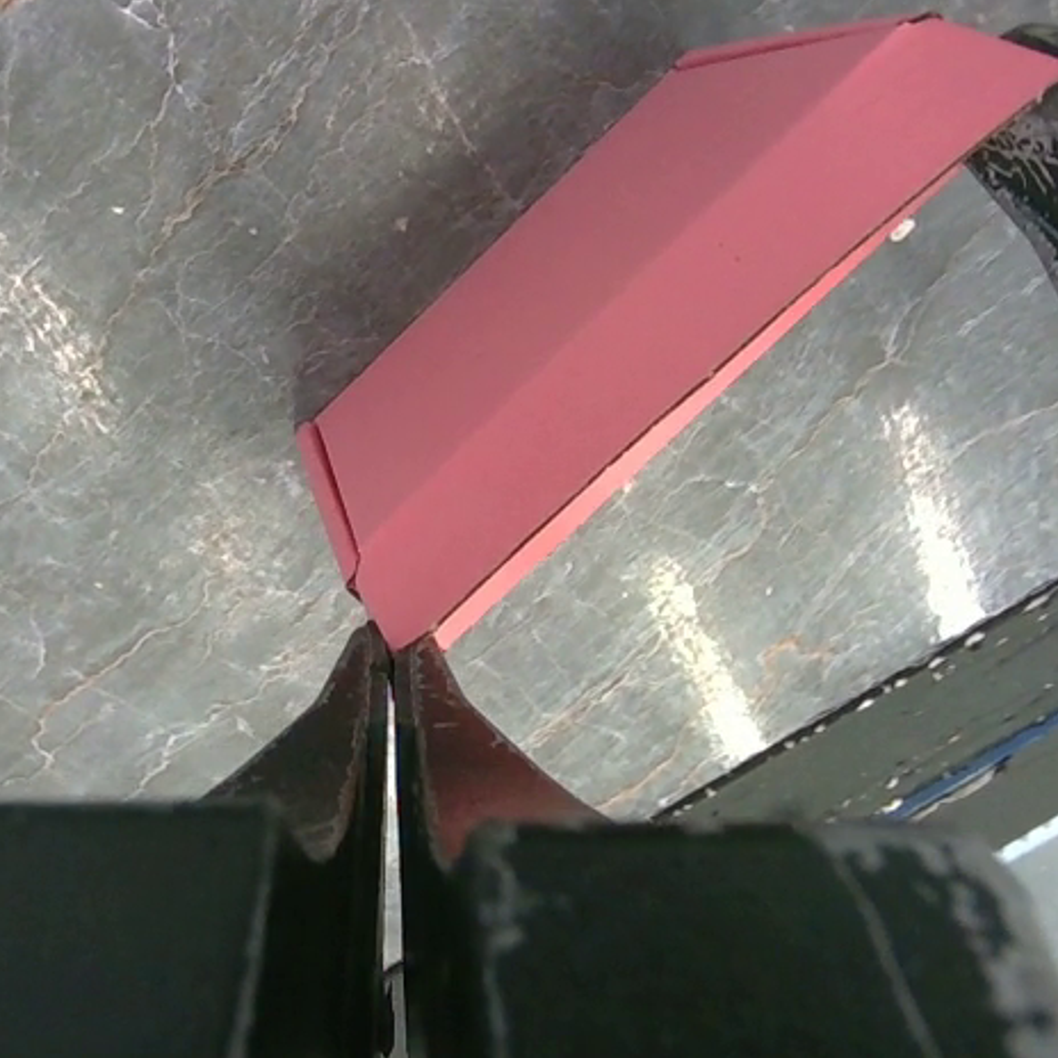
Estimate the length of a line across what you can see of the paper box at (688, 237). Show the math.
Physical span ≈ 12.6 cm
Edge pixels: (340, 562), (924, 18)
Span in pixels = √((924 - 340)² + (562 - 18)²) = 798 px
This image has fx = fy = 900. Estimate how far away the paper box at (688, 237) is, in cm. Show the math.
Distance from the camera = focal length × physical span / span in pixels = 900 × 12.6 / 798 = 14.2 cm
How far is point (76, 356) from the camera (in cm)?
20.3
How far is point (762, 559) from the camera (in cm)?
27.4
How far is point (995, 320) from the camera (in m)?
0.255
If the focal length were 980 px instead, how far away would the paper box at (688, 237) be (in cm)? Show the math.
Distance from the camera = focal length × physical span / span in pixels = 980 × 12.6 / 798 = 15.5 cm
